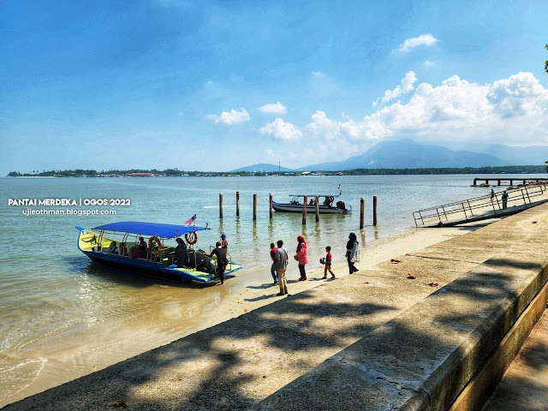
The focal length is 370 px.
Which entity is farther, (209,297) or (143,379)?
(209,297)

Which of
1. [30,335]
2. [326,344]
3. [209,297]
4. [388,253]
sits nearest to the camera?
[326,344]

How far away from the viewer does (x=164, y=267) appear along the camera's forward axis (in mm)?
15828

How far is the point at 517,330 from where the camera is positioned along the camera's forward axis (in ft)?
11.8

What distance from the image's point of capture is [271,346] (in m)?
3.14

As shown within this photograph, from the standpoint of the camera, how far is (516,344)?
3646 millimetres

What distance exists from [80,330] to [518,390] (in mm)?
11675

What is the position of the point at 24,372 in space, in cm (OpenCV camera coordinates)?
(-605, 404, 903)

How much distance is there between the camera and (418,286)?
4805 mm

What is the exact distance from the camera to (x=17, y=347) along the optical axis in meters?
10.4

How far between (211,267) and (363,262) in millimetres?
7350

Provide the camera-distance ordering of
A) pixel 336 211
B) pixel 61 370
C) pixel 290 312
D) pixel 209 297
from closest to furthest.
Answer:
pixel 290 312 < pixel 61 370 < pixel 209 297 < pixel 336 211

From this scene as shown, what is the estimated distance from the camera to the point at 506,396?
3.11 meters

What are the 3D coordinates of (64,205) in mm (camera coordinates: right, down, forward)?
(-36044, -74, 64125)

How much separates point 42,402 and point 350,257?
12.5m

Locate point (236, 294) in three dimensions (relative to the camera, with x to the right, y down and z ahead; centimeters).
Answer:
(-142, 338, 1420)

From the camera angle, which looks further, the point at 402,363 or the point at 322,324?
the point at 322,324

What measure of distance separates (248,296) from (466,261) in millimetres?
9004

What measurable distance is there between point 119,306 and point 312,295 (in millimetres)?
11356

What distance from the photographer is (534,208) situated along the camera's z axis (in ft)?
52.3

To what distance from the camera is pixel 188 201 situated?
229ft

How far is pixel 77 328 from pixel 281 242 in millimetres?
6981
